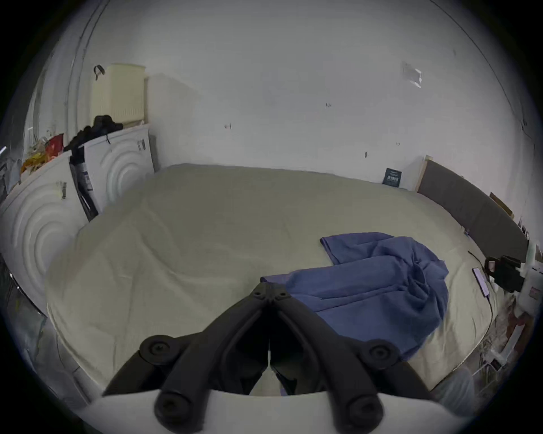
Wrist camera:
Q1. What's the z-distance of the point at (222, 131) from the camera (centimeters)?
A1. Approx. 95 centimetres

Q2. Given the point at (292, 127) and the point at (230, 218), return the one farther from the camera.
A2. The point at (292, 127)

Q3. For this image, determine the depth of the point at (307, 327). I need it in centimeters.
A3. Approx. 6 centimetres

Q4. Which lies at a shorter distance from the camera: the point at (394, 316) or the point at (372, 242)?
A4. The point at (394, 316)

